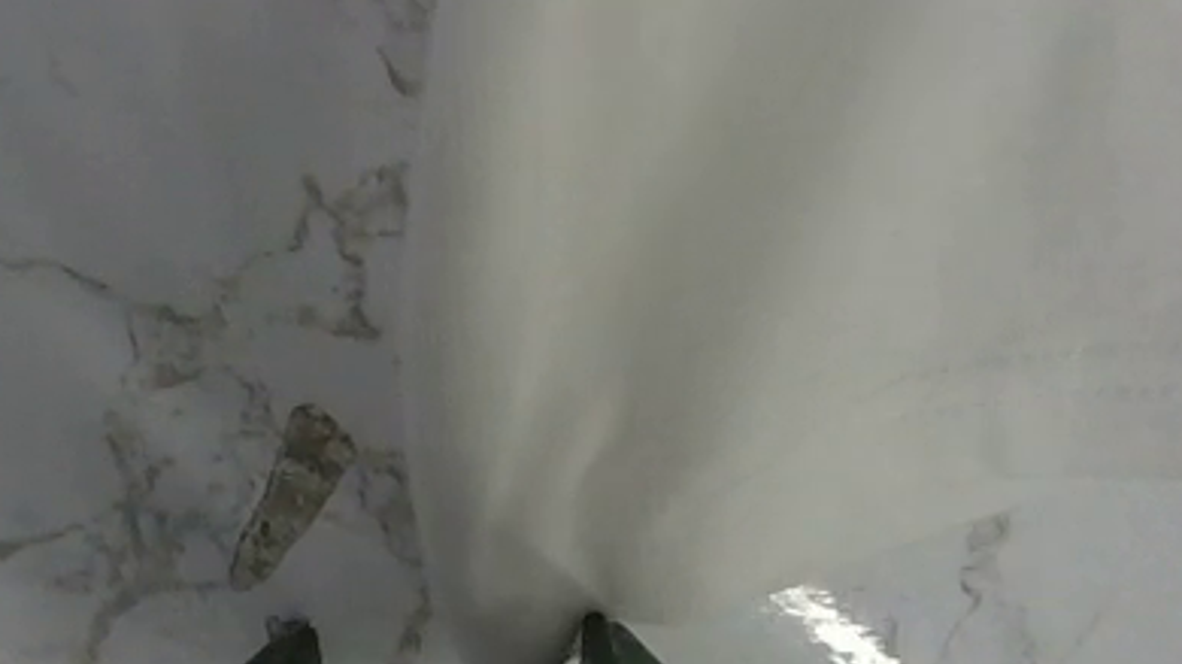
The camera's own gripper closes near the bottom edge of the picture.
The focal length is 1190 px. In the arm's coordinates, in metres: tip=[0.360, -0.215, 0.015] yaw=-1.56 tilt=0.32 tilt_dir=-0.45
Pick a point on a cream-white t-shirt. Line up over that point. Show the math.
Cream-white t-shirt: pixel (834, 222)
Going straight down, the gripper lands at: (439, 630)
Offset right in the picture: about 0.041 m
Offset up in the picture: about 0.054 m
Picture right, in the arm's axes = (cos(yaw), sin(yaw)) = (cos(-1.56), sin(-1.56)) = (0.011, -1.000)
Picture up, in the arm's axes = (-sin(yaw), cos(yaw)) = (1.000, 0.011)
Move = offset right * picture right + offset up * picture up = 0.041 * (0.011, -1.000) + 0.054 * (1.000, 0.011) = (0.054, -0.040) m
Goal = tip + move = (0.360, -0.215) + (0.054, -0.040) = (0.414, -0.255) m
Length of the move = sqrt(0.054^2 + (-0.040)^2) = 0.067 m
Lined up to begin with (within 0.02 m)? 0.067 >= 0.02, so no
